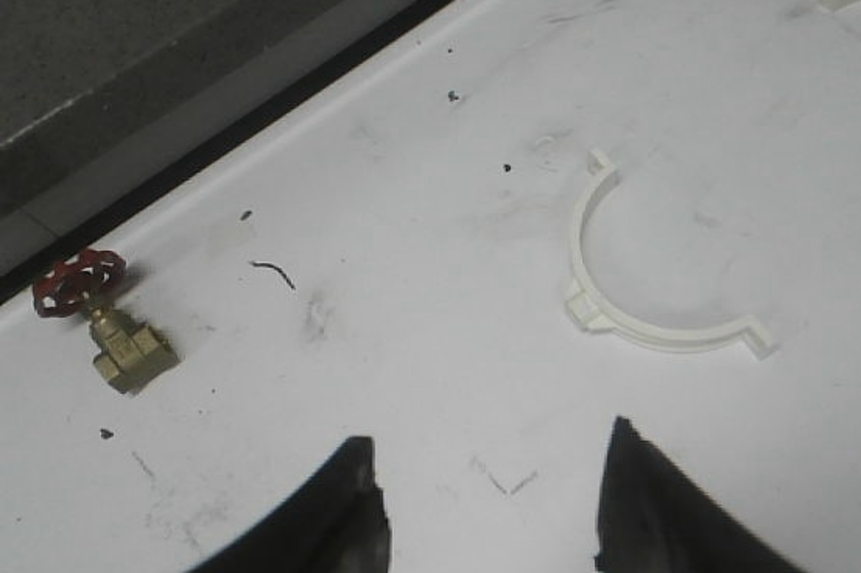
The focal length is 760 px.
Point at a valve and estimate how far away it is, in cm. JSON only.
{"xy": [136, 354], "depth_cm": 41.2}
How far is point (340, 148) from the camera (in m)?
0.476
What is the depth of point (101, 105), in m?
0.396
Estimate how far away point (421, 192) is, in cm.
45.9
